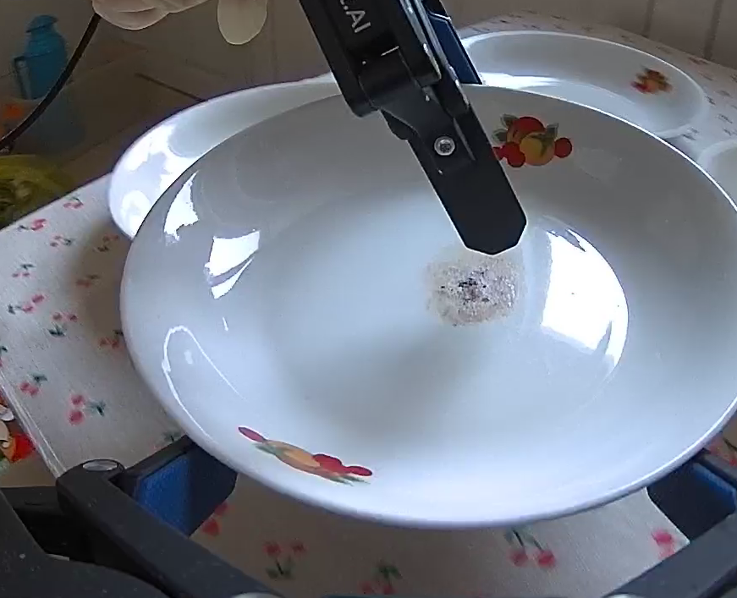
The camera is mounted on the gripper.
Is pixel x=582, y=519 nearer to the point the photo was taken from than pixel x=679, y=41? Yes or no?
yes
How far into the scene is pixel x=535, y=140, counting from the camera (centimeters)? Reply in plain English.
The camera is 20.2 cm from pixel x=535, y=140.
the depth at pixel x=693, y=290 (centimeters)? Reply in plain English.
Close to 15.0 cm.
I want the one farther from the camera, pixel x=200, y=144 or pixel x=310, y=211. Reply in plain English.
Pixel x=200, y=144 sits farther back.
